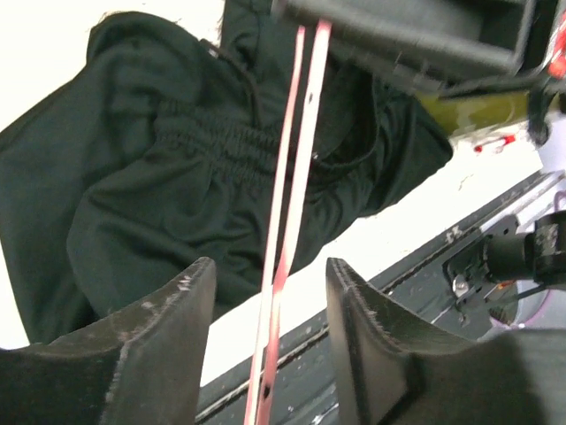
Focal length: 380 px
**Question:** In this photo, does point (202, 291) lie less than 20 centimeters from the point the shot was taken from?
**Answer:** Yes

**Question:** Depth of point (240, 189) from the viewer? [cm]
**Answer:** 31.3

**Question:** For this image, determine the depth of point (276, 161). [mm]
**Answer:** 324

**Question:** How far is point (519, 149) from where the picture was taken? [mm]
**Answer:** 640

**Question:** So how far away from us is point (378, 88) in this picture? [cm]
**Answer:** 39.1

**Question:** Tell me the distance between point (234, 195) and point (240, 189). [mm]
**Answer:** 6

